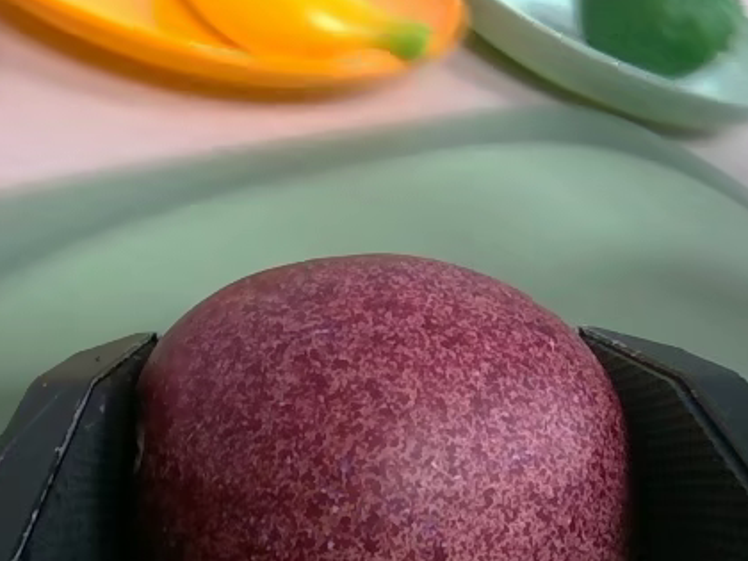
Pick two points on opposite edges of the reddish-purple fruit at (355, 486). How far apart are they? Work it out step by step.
Actual span: about 5.5 cm
Edge pixels: (139, 486), (626, 486)
Span in the image = 626 - 139 = 487 px
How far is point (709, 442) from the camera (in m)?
0.069
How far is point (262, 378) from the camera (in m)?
0.077
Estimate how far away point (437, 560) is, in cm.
6.8
